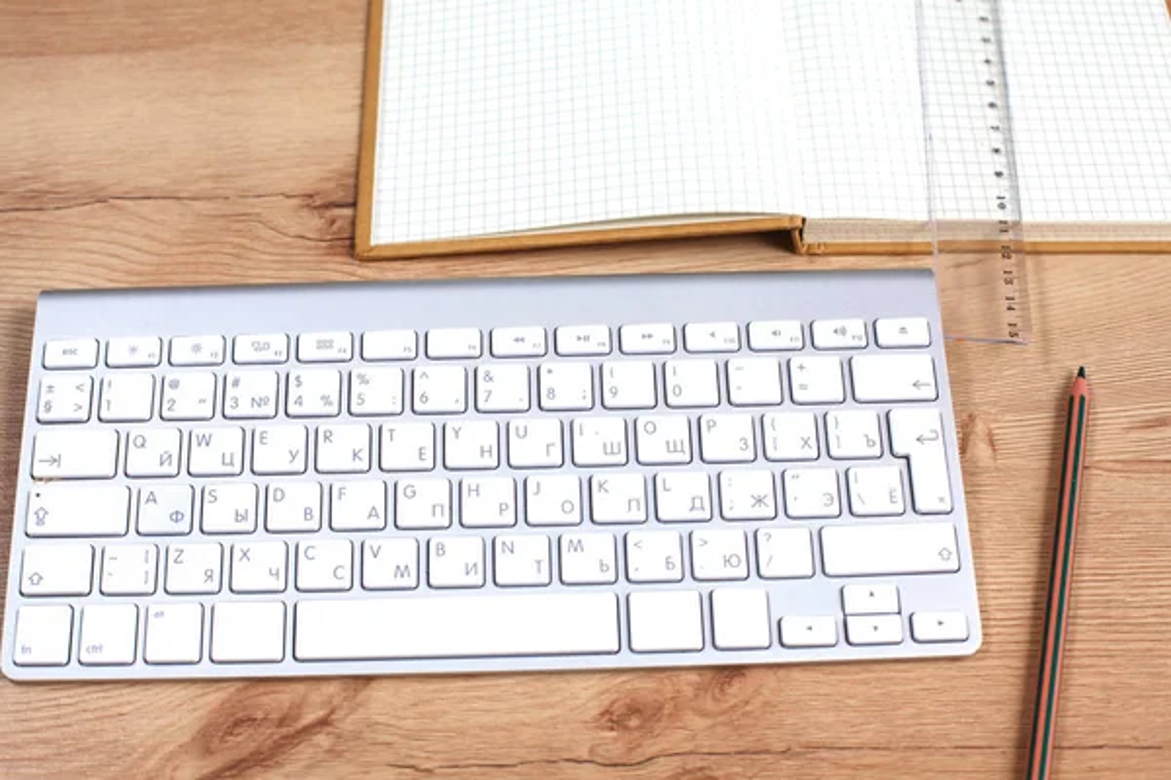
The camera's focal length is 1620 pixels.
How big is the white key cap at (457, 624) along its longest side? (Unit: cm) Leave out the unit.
9.3
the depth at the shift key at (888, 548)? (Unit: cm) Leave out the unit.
47.1
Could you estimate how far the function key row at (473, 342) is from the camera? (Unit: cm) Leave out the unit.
49.3
